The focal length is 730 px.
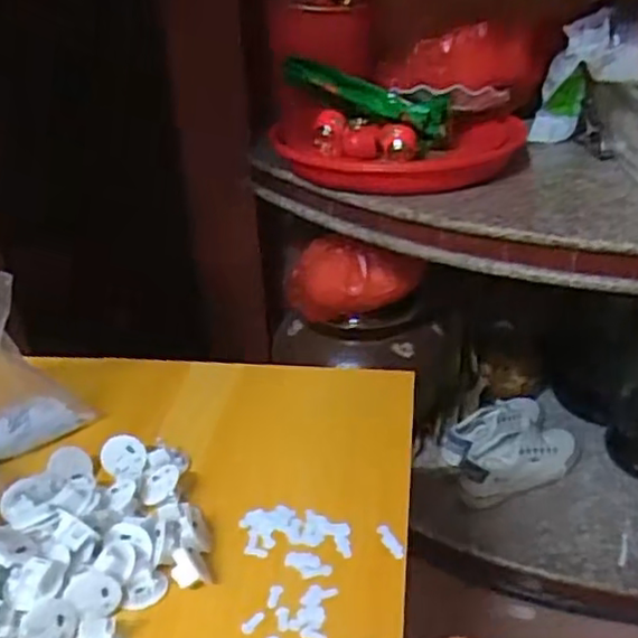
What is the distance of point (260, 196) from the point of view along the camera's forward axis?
1135 mm

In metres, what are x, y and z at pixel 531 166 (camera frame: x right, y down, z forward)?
(0.297, -0.214, 1.015)

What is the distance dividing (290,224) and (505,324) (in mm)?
423

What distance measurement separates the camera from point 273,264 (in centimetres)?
119.2

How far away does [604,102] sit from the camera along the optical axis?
1.018 meters

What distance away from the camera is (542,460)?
47.06 inches

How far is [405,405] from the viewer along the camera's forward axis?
69.2 centimetres

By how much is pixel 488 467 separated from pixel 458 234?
1.558 ft

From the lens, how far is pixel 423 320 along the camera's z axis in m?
1.199

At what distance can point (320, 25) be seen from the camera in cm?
114.7

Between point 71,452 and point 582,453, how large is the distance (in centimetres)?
97.7

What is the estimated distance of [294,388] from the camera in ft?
2.257

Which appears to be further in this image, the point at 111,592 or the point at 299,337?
the point at 299,337

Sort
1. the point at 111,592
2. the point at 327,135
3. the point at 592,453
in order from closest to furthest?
the point at 111,592 < the point at 327,135 < the point at 592,453

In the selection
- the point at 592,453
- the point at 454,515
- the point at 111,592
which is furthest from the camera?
the point at 592,453

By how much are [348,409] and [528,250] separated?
0.965ft

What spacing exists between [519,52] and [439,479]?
0.692m

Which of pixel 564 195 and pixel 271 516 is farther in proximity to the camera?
pixel 564 195

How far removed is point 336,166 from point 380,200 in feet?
0.248

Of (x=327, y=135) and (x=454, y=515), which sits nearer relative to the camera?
(x=327, y=135)

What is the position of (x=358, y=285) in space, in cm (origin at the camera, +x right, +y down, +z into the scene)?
(6.0, -5.0, 109.7)

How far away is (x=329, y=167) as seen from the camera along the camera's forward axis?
94.8 cm

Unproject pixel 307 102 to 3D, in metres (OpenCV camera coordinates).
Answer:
(-0.017, -0.322, 1.091)
